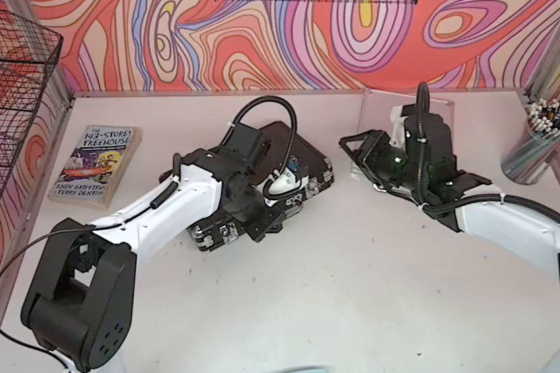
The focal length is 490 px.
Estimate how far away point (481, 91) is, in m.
1.257
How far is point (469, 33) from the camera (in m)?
1.144
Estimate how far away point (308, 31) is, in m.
1.132
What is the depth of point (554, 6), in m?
1.082
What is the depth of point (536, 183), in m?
1.052
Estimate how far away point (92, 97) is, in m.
1.240
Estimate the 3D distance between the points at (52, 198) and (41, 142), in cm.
20.7
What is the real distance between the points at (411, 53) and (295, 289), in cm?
62.4
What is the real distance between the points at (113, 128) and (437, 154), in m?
0.725
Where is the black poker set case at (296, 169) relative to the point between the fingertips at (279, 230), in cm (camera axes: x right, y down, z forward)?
2.9, -11.5, -8.2
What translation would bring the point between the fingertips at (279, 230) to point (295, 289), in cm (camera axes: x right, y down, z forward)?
3.0, 11.3, 2.2
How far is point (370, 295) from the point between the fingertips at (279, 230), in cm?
20.9
